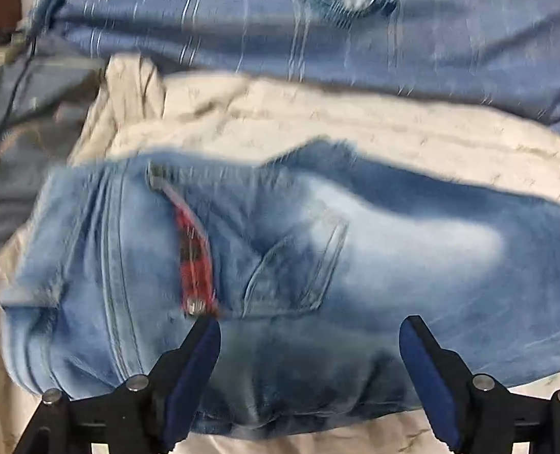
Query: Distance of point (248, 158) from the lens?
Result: About 12.6in
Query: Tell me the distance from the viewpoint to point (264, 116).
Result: About 15.3in
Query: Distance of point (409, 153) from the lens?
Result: About 13.2in
